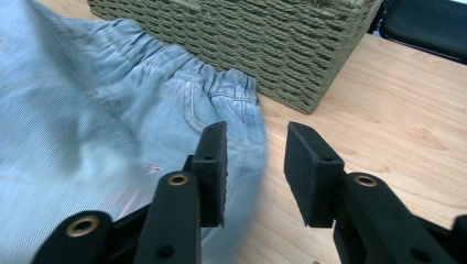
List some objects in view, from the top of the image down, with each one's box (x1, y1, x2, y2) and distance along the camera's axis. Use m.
1. green woven basket: [88, 0, 382, 113], 0.224 m
2. light blue denim jeans: [0, 0, 265, 264], 0.225 m
3. black chair: [374, 0, 467, 64], 0.773 m

